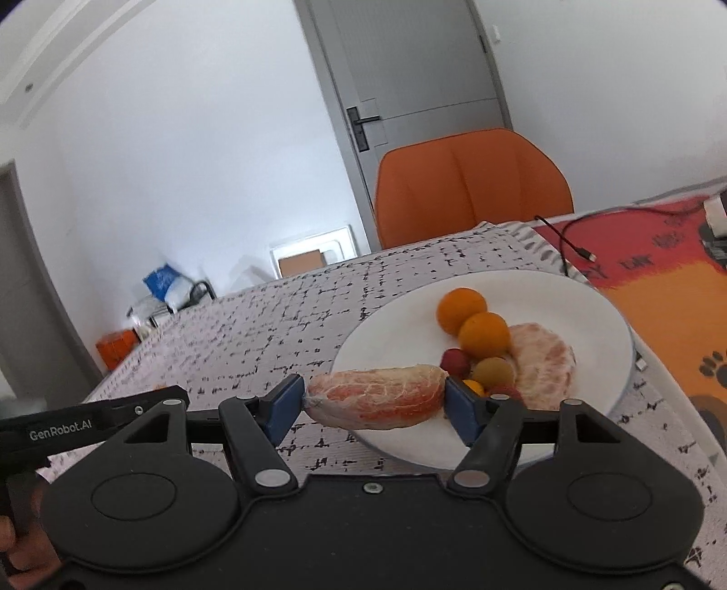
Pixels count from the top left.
<question>depth of the red-orange mat at column 659, row 291</question>
<answer>24.7cm</answer>
<question>How far into the scene is the peeled pomelo segment at column 377, row 402, counting from the camera?</question>
<answer>11.6cm</answer>
<question>please estimate depth for the plate at column 391, row 336</question>
<answer>27.3cm</answer>
<question>What's the distance from my viewpoint to pixel column 293, row 468?</question>
<answer>20.3cm</answer>
